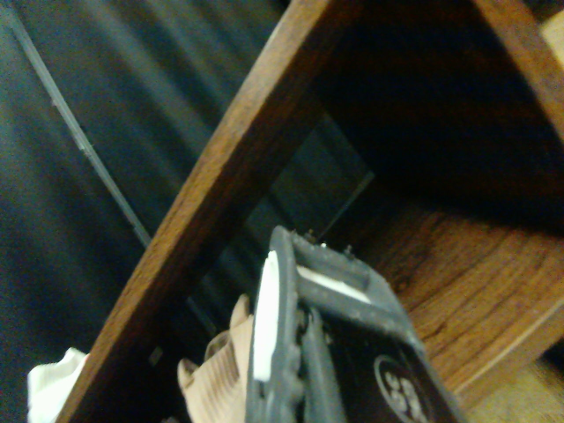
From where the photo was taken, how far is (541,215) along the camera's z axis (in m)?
0.16

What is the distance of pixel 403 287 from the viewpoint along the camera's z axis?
0.716 ft
